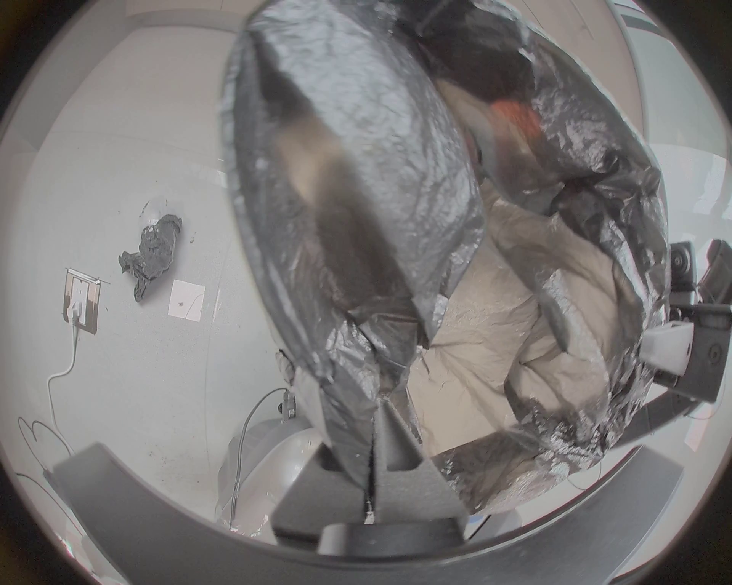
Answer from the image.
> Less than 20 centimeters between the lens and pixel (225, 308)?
no
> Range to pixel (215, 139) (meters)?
0.304 meters
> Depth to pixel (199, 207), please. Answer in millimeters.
315 millimeters
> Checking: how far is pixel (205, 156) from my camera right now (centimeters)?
29.9 centimeters
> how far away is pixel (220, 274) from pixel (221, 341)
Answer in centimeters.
14.8 centimeters
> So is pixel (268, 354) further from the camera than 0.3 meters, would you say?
yes
